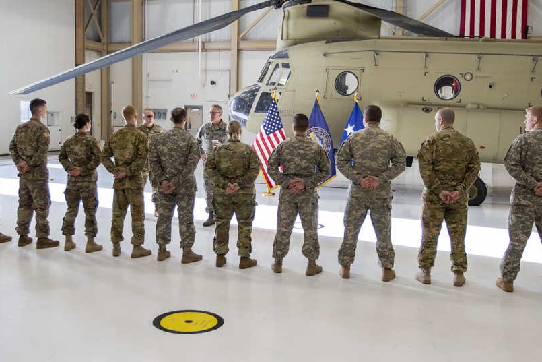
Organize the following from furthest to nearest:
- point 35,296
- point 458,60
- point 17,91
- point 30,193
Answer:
point 458,60 → point 17,91 → point 30,193 → point 35,296

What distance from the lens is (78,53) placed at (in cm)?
2155

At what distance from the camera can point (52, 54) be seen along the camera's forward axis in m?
20.3

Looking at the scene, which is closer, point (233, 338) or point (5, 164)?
point (233, 338)

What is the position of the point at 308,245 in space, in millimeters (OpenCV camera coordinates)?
(382, 663, 5538)

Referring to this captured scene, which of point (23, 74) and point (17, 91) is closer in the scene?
point (17, 91)

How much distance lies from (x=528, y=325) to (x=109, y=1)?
73.6ft

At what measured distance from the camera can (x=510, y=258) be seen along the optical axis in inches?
206

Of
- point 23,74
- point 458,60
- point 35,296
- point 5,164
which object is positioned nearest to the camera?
point 35,296

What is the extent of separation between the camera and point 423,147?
5309mm

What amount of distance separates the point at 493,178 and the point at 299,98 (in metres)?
7.56

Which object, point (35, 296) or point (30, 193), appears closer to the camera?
point (35, 296)

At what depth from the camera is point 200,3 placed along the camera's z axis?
20.6m

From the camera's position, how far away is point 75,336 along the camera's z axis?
3.86 meters

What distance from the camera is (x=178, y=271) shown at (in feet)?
18.3

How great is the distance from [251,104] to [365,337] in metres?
7.46

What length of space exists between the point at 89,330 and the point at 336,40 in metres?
7.80

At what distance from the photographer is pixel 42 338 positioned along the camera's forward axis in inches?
150

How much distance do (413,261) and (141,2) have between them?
63.1 feet

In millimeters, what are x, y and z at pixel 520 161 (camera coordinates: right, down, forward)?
(2360, -186, 5126)

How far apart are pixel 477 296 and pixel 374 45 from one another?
6.10 meters

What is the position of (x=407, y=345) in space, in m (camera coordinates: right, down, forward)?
(0.99, 1.20, 3.94)

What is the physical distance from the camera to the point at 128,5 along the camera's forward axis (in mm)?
22550
